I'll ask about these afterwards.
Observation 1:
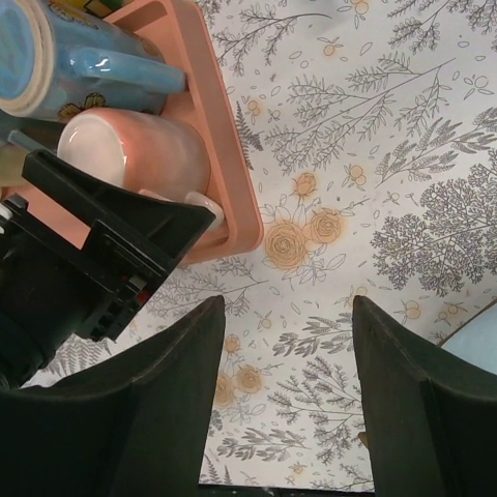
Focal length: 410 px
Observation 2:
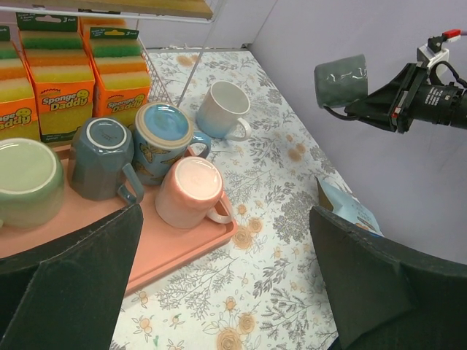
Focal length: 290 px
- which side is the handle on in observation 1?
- Left
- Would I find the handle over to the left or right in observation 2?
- Left
